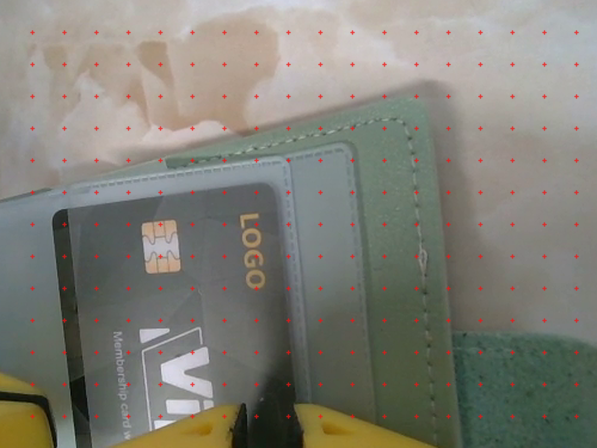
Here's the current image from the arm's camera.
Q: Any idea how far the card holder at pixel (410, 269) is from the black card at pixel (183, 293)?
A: 47 mm
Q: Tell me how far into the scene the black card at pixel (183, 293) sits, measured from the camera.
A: 99 mm
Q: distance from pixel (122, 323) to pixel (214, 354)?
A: 25 mm
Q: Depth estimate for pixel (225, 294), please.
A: 95 mm
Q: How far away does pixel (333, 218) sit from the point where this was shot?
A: 88 mm
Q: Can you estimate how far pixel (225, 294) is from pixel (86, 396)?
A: 47 mm
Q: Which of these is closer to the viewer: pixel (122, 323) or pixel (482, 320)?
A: Pixel (482, 320)
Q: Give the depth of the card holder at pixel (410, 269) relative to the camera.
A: 84 mm
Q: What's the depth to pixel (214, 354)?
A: 96 mm
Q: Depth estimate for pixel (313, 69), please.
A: 97 mm
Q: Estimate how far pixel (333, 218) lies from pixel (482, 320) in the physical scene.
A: 32 mm
